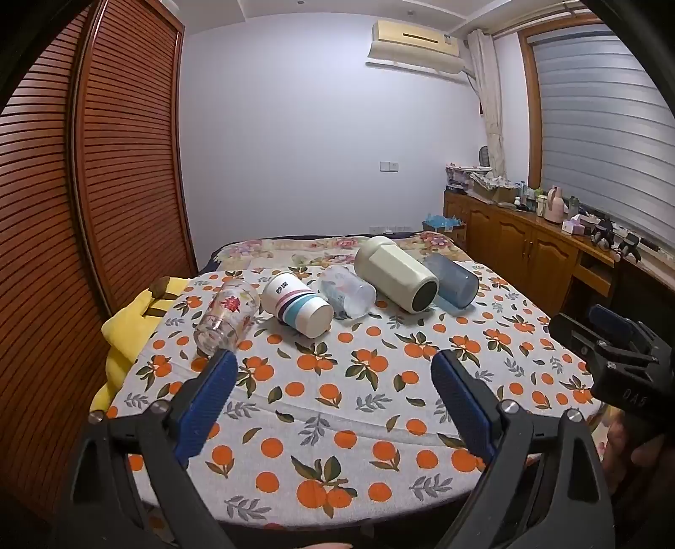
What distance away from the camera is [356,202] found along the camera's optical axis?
2.265 metres

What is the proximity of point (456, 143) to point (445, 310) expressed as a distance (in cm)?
239.4

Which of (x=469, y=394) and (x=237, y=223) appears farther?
(x=237, y=223)

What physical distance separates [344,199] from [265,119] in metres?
1.005

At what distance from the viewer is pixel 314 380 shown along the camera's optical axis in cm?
27.9

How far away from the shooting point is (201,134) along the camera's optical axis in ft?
5.850

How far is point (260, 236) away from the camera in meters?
2.292

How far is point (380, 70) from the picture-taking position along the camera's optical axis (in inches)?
67.51

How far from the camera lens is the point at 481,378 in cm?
26.7

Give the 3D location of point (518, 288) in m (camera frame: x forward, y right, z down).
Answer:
(1.449, 1.244, 0.047)

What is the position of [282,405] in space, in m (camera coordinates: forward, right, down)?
(0.245, -0.054, 0.129)

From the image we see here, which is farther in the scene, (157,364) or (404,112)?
(404,112)

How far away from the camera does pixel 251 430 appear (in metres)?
0.213

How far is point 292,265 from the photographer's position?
122.9 centimetres

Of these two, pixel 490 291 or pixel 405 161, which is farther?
pixel 405 161

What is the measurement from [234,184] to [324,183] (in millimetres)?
798

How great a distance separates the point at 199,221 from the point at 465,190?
2423 millimetres

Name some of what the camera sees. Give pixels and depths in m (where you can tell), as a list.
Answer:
- blue tumbler (454, 283): 0.393 m
- clear flowered glass (225, 318)
- cream flask (394, 275): 0.389 m
- white striped cup (295, 304): 0.332 m
- clear plastic cup (347, 295)
